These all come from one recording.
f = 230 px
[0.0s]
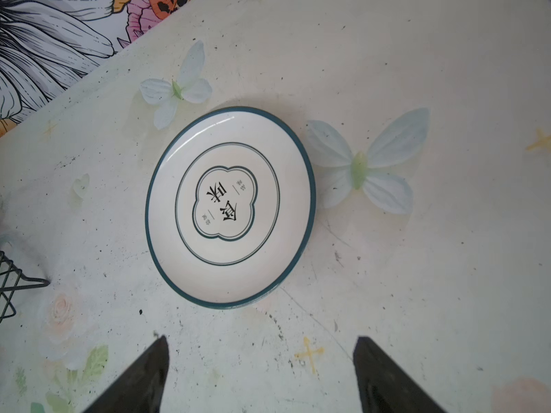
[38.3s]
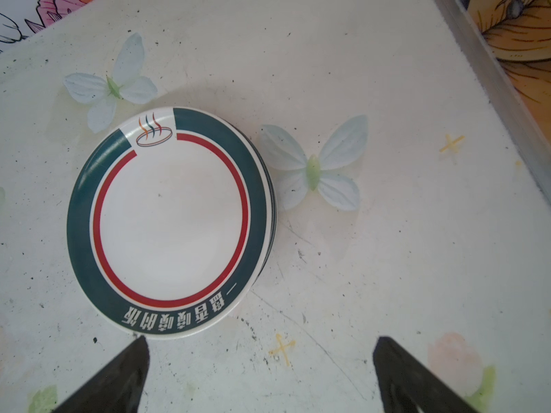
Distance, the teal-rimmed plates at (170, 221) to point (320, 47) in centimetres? 21.8
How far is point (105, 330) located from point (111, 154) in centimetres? 16.5
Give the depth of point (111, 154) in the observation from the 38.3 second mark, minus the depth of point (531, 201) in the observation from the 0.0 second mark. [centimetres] 2.9
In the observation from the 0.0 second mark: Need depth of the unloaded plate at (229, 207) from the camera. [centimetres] 23.4
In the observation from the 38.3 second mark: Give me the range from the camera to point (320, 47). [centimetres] 24.5
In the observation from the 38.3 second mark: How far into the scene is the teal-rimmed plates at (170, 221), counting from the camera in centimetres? 20.0
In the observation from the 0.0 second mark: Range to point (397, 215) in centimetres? 19.6
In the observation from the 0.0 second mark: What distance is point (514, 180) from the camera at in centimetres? 18.0
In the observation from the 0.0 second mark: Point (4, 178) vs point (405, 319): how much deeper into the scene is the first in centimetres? 19.7
